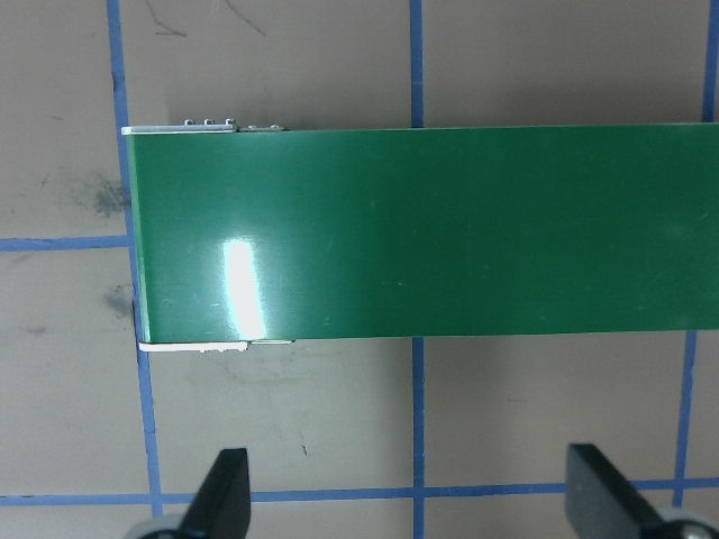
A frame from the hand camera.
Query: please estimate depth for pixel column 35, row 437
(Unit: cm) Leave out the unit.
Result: 46.4
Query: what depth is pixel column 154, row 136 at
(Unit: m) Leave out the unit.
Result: 0.360
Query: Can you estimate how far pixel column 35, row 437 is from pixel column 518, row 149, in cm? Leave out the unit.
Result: 47.8
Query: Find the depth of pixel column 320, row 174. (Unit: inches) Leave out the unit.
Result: 14.5
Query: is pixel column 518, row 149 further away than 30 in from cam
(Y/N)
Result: N
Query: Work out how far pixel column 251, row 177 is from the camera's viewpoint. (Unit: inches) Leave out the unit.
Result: 14.4
